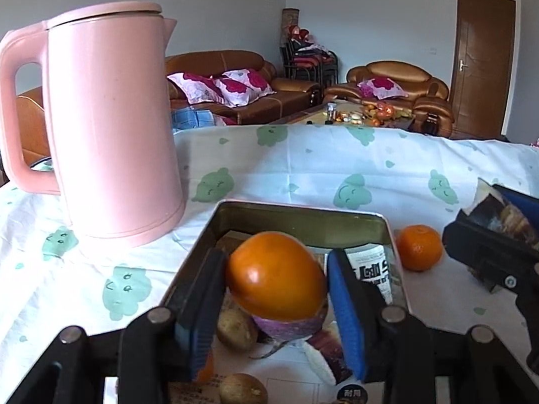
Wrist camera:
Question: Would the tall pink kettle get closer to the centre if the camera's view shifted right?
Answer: no

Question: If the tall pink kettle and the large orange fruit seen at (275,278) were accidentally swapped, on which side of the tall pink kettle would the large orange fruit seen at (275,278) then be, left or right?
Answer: left

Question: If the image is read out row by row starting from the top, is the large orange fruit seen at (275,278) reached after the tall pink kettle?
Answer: yes

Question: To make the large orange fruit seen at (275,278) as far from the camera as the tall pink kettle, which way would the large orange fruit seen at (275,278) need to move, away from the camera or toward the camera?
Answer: away from the camera

